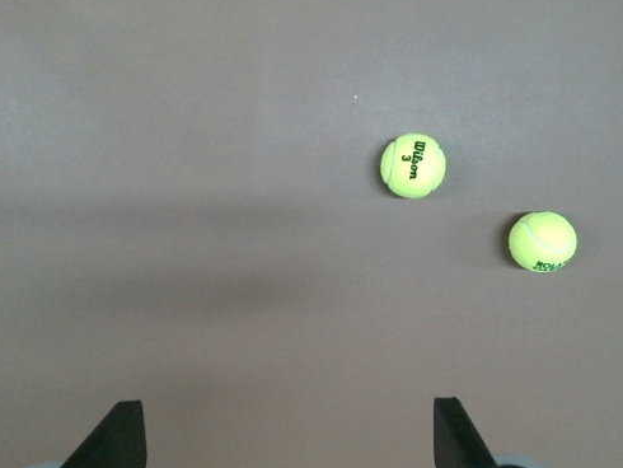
(1) Along the viewing direction, how far away is the point at (459, 28)?
Solution: about 53.4 cm
(2) Camera-to-point at (572, 262) range?
Solution: about 56.9 cm
(3) What's the range from the camera to the point at (196, 258)?
Solution: about 58.6 cm
(4) what is distance of the point at (513, 424) to the camera
Solution: about 60.2 cm
(5) So how far away from us is the point at (519, 206) in this picture?
Solution: about 56.2 cm
(6) depth of the point at (444, 461)
Solution: about 13.8 cm
(7) What's the distance to the point at (317, 23) from the camera position?
Solution: about 54.0 cm
